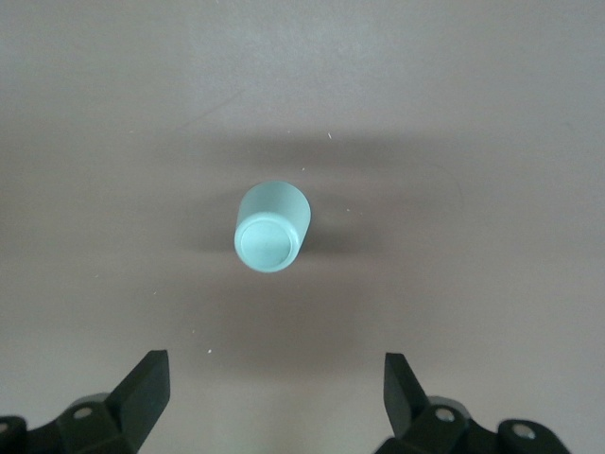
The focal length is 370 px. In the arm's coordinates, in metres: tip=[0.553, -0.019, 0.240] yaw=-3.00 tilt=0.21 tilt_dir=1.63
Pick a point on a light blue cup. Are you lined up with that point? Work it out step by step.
Light blue cup: at (274, 217)
Going straight down, the gripper lands at: (293, 240)
Error right in the image ≈ -0.015 m
Error up in the image ≈ 0.020 m
Image right, in the arm's axes = (cos(yaw), sin(yaw)) = (cos(-3.00), sin(-3.00)) = (-0.990, -0.141)
Image up, in the arm's axes = (-sin(yaw), cos(yaw)) = (0.141, -0.990)
Move = error right × image right + error up × image up = -0.015 × (-0.990, -0.141) + 0.020 × (0.141, -0.990) = (0.018, -0.018) m
Goal = tip + move = (0.553, -0.019) + (0.018, -0.018) = (0.571, -0.037) m
Distance to move = √(0.018² + (-0.018)²) = 0.025 m
Lined up (within 0.02 m)? 0.025 ≥ 0.02, so no
